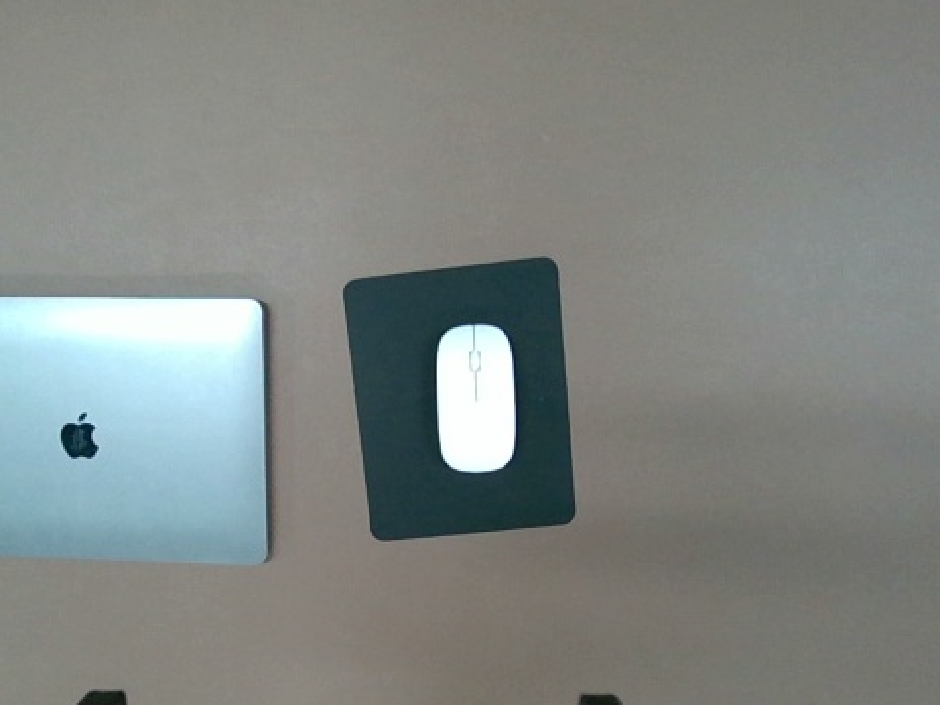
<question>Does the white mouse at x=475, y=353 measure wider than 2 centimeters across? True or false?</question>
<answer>true</answer>
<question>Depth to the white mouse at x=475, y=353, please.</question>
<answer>The distance from the camera to the white mouse at x=475, y=353 is 57.2 centimeters.</answer>
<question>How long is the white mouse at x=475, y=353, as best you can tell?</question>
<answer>The object referred to as the white mouse at x=475, y=353 is roughly 11.0 centimeters long.</answer>
